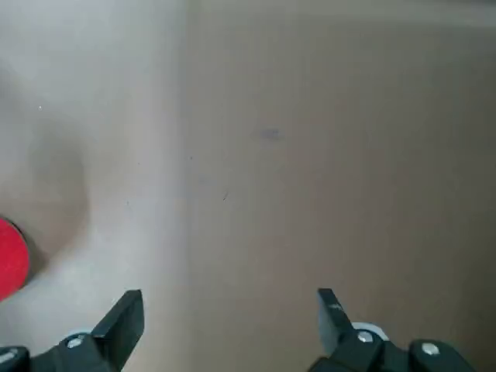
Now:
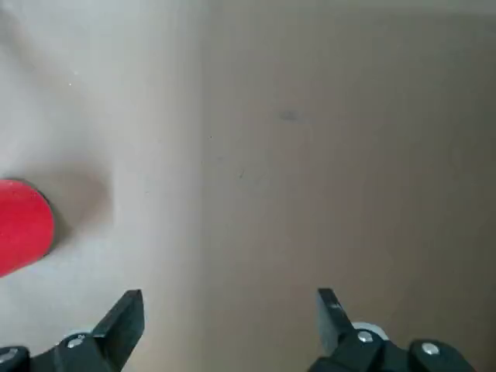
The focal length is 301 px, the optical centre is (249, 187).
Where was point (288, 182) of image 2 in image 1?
[271, 200]
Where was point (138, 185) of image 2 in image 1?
[116, 209]
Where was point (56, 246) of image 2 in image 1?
[32, 276]
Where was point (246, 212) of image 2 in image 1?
[229, 232]
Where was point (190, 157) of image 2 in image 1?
[169, 178]
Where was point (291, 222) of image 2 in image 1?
[276, 240]
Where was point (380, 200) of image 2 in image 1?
[364, 213]
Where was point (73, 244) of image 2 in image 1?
[51, 273]
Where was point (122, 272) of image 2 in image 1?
[105, 298]
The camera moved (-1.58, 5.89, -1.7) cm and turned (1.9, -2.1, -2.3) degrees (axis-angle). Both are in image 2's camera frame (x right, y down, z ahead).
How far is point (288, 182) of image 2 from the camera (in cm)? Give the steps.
Match in image 1: (271, 200)
Lens distortion: small
Corrected for the turn = (271, 200) rotated by (-1.9, 2.1, 2.3) degrees = (281, 211)
Disparity in y = 211 - 182 = 29 px
Pixels from centre = 211 - 187 = 24 px
Depth = (focal length * move down - pixels from centre * move ahead) / disparity = (301 * 5.89 - 24 * (-1.7)) / 29 = (1772.89 - (-40.8)) / 29 = 1813.69 / 29 = 62.5 cm
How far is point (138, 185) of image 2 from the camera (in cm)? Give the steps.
Match in image 1: (116, 209)
Lens distortion: small
Corrected for the turn = (116, 209) rotated by (-1.9, 2.1, 2.3) degrees = (128, 214)
Disparity in y = 214 - 185 = 29 px
Pixels from centre = 214 - 187 = 27 px
Depth = (focal length * move down - pixels from centre * move ahead) / disparity = (301 * 5.89 - 27 * (-1.7)) / 29 = (1772.89 - (-45.9)) / 29 = 1818.79 / 29 = 62.7 cm
